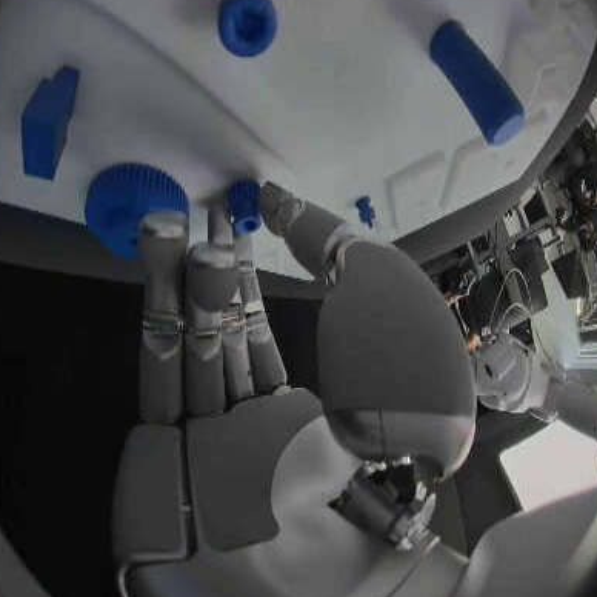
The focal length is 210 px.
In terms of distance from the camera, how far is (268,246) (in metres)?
0.199

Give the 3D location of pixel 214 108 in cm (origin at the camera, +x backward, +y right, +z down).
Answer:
(-6.6, -3.4, -6.2)

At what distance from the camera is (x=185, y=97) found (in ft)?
0.185

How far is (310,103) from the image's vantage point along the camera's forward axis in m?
0.069

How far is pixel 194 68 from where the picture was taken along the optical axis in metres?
0.042

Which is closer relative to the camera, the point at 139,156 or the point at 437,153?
the point at 139,156

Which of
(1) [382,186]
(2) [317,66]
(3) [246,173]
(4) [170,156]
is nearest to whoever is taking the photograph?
(2) [317,66]

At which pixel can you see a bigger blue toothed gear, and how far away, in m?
(125,203), 0.075 m

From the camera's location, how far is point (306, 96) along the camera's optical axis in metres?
0.066

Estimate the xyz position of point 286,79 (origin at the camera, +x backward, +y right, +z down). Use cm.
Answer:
(-5.8, -0.4, -6.3)

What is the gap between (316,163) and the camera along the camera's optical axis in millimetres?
104

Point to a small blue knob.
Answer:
(243, 203)

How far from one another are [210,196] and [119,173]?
0.055 metres

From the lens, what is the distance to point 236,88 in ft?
0.179

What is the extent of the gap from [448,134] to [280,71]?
12.6cm

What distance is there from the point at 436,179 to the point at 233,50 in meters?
0.182

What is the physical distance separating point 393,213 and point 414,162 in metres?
0.069

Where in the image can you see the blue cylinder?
(477,83)

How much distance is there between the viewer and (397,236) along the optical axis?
0.279 meters

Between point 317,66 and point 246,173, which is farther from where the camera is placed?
point 246,173
